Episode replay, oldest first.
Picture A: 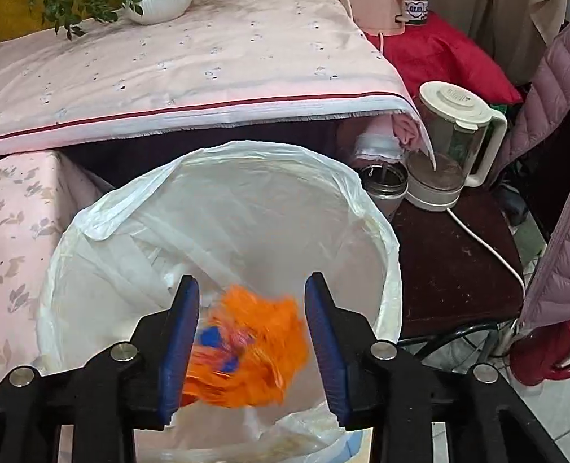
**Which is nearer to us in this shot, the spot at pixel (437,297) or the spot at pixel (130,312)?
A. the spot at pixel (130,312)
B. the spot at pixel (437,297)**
A

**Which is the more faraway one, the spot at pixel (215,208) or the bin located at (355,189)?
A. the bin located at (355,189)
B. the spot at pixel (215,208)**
B

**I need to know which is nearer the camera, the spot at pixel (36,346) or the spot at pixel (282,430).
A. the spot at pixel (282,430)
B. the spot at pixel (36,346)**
A

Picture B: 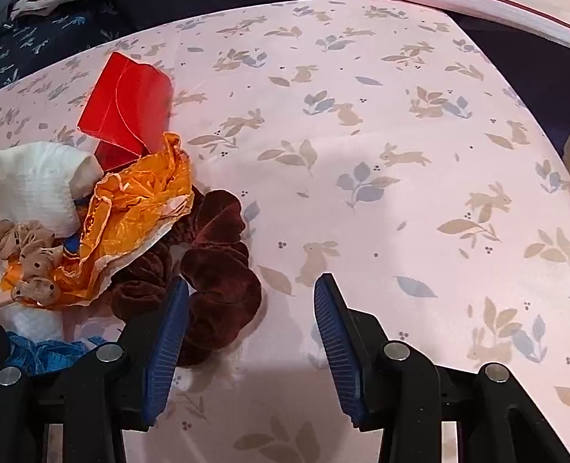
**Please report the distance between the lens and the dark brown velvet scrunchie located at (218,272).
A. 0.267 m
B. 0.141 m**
B

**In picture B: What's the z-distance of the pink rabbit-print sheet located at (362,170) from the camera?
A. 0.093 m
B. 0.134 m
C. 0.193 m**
C

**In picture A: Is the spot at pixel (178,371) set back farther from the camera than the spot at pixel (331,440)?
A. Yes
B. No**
B

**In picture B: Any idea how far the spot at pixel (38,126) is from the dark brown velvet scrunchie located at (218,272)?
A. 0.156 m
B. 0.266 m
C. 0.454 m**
B

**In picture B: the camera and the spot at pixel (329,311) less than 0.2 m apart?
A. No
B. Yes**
B

